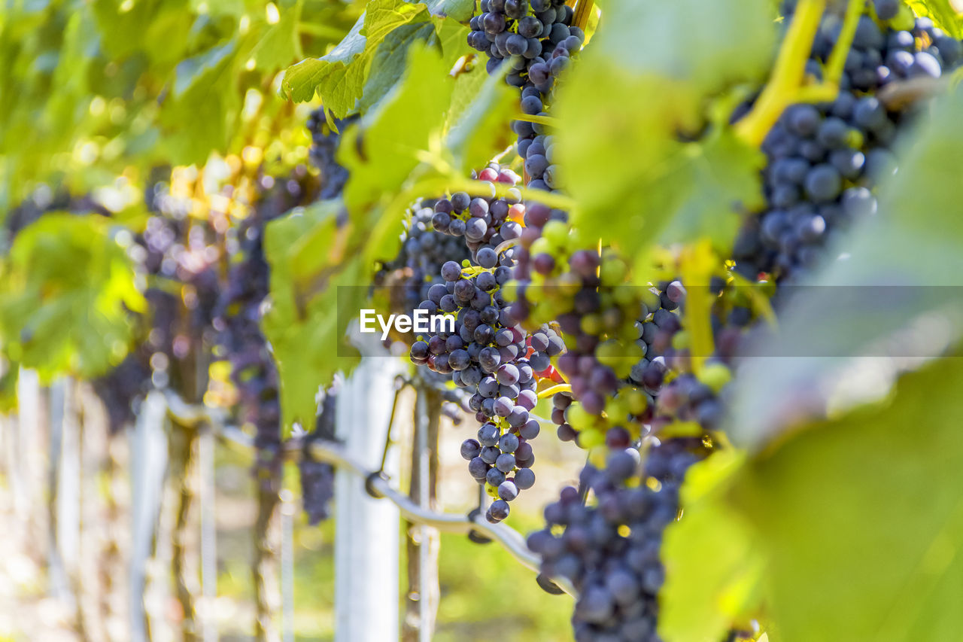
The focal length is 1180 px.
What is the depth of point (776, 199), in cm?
50.6
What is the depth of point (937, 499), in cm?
45.6
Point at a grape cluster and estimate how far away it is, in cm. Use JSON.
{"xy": [489, 372], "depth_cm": 67.7}
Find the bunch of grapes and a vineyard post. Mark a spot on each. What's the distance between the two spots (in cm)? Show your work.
Bunch of grapes: at (247, 321), depth ~ 129.3 cm
Vineyard post: at (423, 533), depth ~ 94.5 cm
Offset in the image plane ~ 27.0 cm
Depth offset = 129.3 - 94.5 = 34.8 cm
Distance = sqrt(offset in the image plane**2 + depth offset**2) = sqrt(27.0**2 + 34.8**2) = 44.0 cm
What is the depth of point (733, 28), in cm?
47.2
